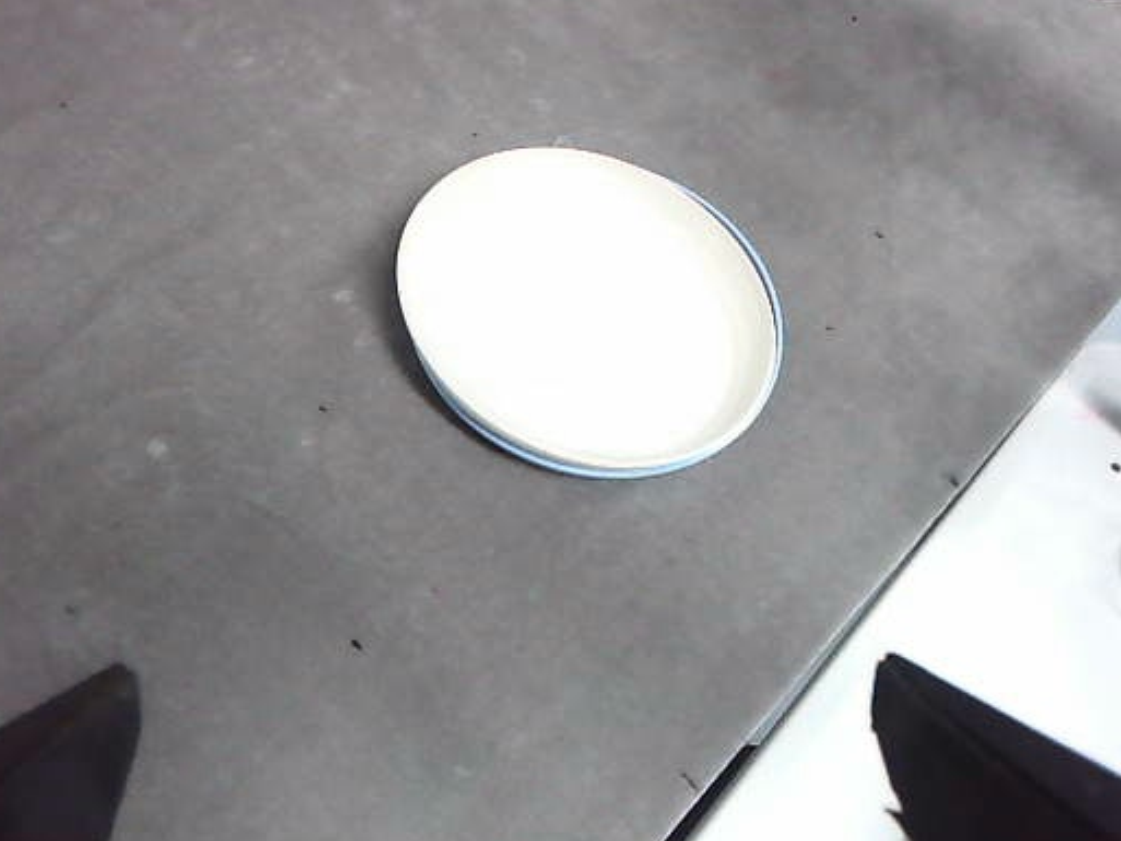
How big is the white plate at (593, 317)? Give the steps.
Physical size ≈ 20.2 cm
Edge pixels: (407, 224), (763, 402)
Size in pixels = sqrt((763 - 407)^2 + (402 - 224)^2) = 398 px
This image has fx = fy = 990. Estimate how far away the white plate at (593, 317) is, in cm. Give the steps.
Distance = focal length * physical size / size in pixels = 990 * 20.2 / 398 = 50.2 cm
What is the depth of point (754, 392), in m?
0.51
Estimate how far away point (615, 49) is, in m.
0.64
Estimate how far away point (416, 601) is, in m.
0.46
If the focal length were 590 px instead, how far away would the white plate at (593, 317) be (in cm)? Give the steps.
Distance = focal length * physical size / size in pixels = 590 * 20.2 / 398 = 29.9 cm
